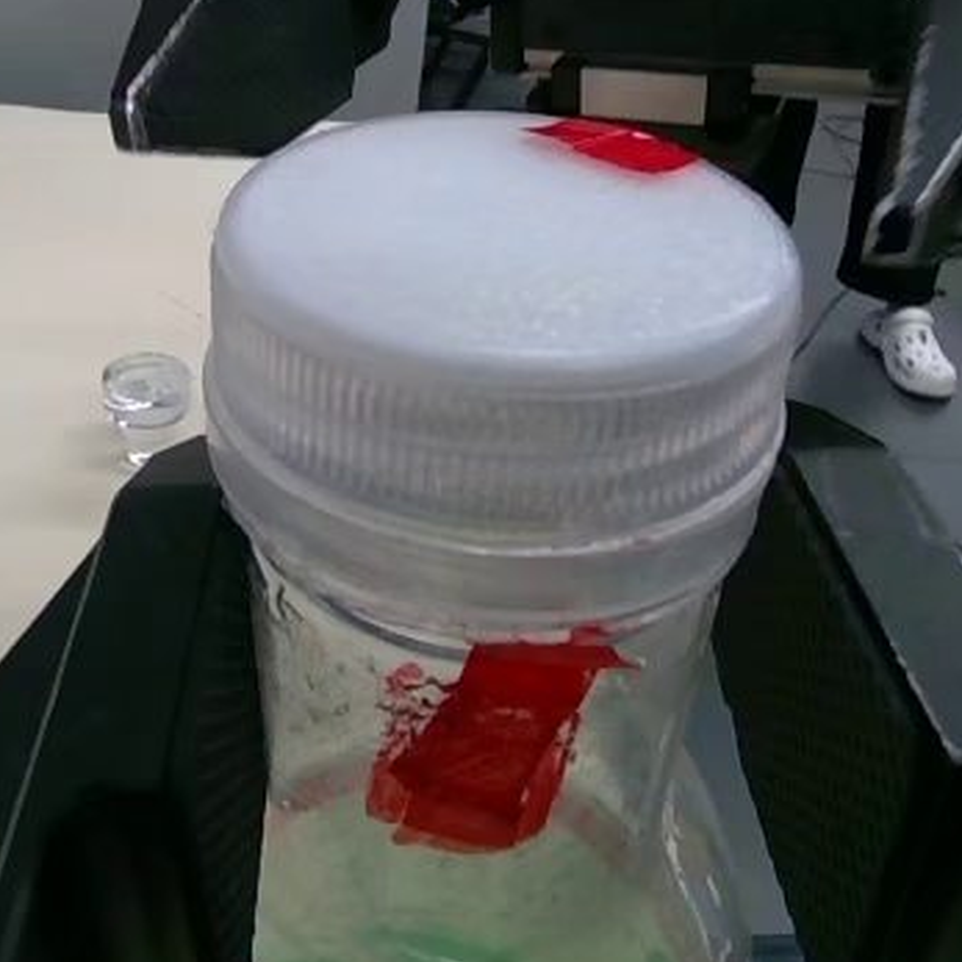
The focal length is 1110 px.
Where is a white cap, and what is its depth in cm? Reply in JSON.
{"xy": [500, 350], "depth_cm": 5.6}
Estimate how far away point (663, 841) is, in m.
0.09
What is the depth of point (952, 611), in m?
0.06
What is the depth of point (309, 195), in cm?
6.9
